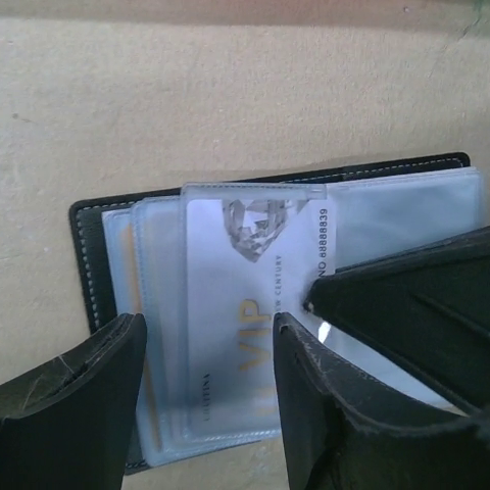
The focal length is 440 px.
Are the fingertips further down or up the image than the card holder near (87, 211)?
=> down
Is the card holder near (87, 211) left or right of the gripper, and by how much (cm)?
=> 4.3 to the left
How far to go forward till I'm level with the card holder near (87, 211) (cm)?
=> 3.2
